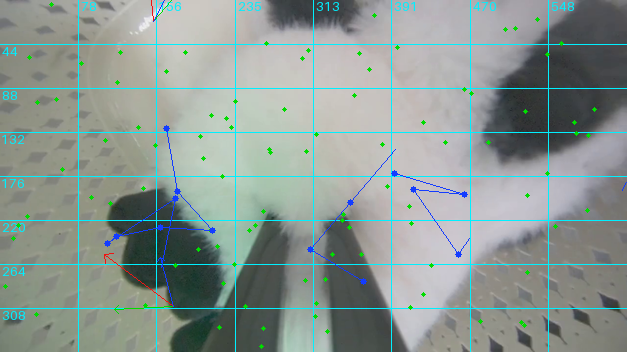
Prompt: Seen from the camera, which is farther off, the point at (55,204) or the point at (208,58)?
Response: The point at (208,58) is the more distant one.

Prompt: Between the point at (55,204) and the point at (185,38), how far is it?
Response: 0.109 metres or so.

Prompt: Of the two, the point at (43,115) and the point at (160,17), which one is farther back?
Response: Farther: the point at (160,17)

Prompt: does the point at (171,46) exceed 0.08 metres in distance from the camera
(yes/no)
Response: Yes

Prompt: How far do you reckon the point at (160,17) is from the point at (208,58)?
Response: They're about 0.033 metres apart.

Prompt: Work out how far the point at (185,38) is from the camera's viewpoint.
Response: It's about 0.136 metres away.

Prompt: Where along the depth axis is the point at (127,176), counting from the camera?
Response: Approximately 0.149 metres.

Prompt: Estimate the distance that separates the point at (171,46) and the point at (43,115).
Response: Roughly 0.073 metres.

